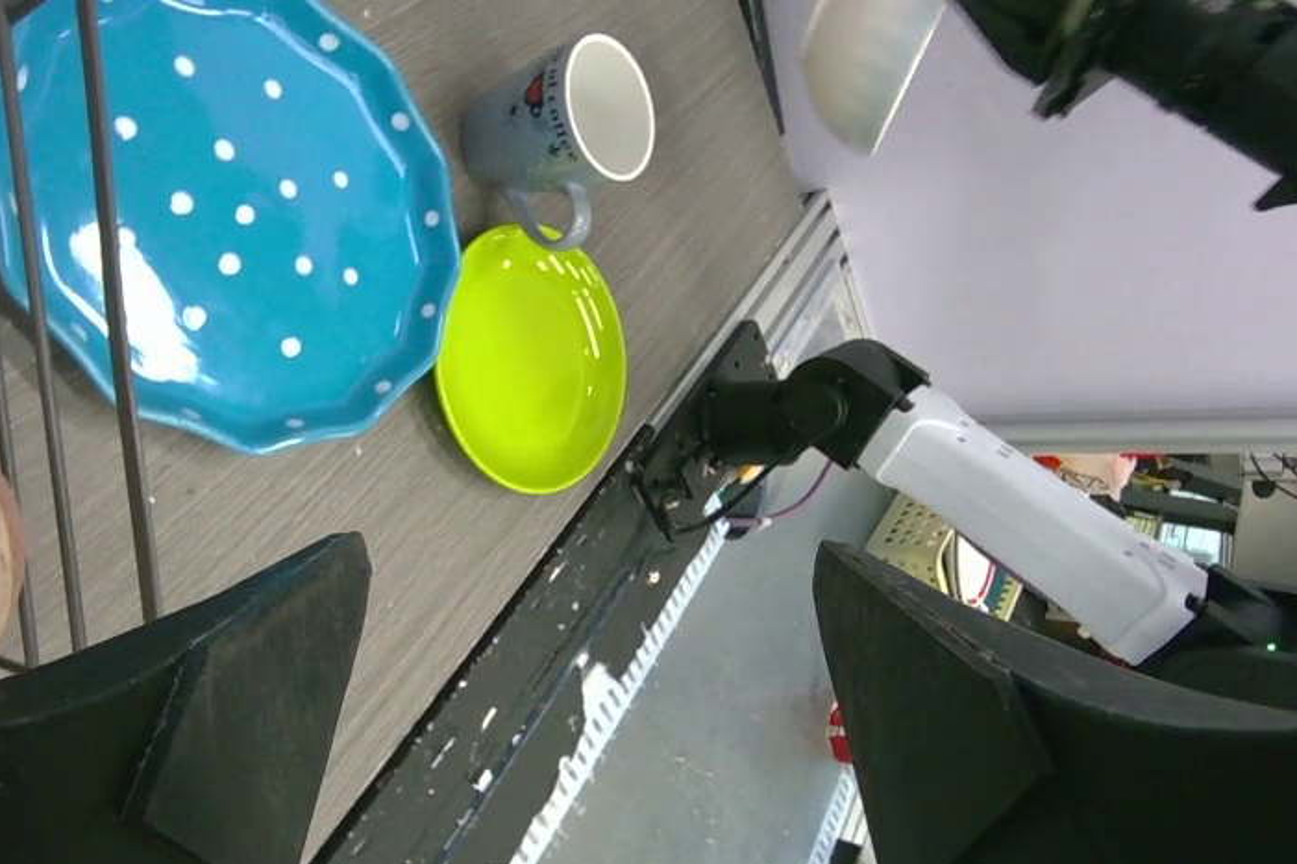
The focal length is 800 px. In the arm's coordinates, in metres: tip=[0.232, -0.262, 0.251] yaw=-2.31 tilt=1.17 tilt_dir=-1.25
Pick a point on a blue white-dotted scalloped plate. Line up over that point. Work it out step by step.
Blue white-dotted scalloped plate: pixel (282, 171)
Spot straight below the gripper: (123, 521)
Gap right in the image ≈ 0.053 m
Gap up in the image ≈ 0.151 m
Image right, in the arm's axes = (cos(yaw), sin(yaw)) = (cos(-2.31), sin(-2.31)) = (-0.674, -0.739)
Image up, in the arm's axes = (-sin(yaw), cos(yaw)) = (0.739, -0.674)
Move = gap right × image right + gap up × image up = 0.053 × (-0.674, -0.739) + 0.151 × (0.739, -0.674) = (0.076, -0.141) m
Target = tip + move = (0.232, -0.262) + (0.076, -0.141) = (0.308, -0.403) m
Length of the move = √(0.076² + (-0.141)²) = 0.160 m
Lined up to begin with (within 0.02 m)? 0.160 ≥ 0.02, so no
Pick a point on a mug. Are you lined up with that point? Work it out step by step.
Mug: pixel (559, 124)
Spot straight below the gripper: (123, 521)
Gap right in the image ≈ 0.151 m
Gap up in the image ≈ 0.183 m
Image right, in the arm's axes = (cos(yaw), sin(yaw)) = (cos(-2.31), sin(-2.31)) = (-0.674, -0.739)
Image up, in the arm's axes = (-sin(yaw), cos(yaw)) = (0.739, -0.674)
Move = gap right × image right + gap up × image up = 0.151 × (-0.674, -0.739) + 0.183 × (0.739, -0.674) = (0.033, -0.235) m
Target = tip + move = (0.232, -0.262) + (0.033, -0.235) = (0.265, -0.497) m
Length of the move = √(0.033² + (-0.235)²) = 0.237 m
Lined up (within 0.02 m)? 0.237 ≥ 0.02, so no
